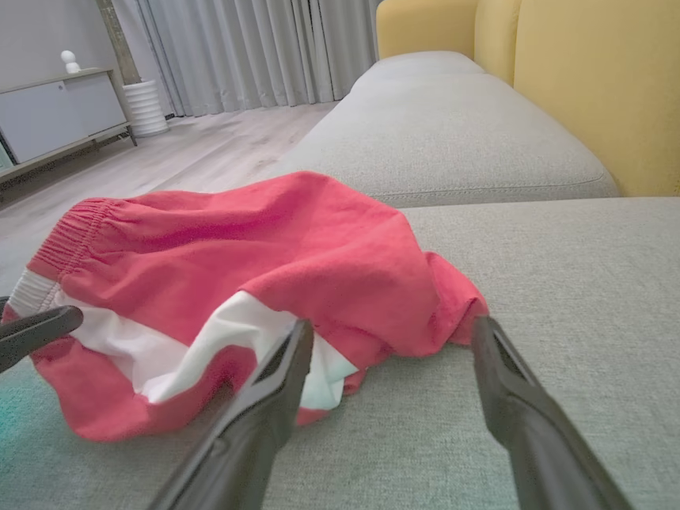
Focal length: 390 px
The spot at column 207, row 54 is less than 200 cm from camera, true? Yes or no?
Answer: No
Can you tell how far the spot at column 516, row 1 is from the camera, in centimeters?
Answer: 135.3
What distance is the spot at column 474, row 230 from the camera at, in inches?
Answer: 12.7
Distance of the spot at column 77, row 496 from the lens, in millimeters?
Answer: 166
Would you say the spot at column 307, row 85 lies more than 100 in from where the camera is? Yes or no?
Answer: Yes
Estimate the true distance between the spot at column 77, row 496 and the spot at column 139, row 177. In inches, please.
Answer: 90.3
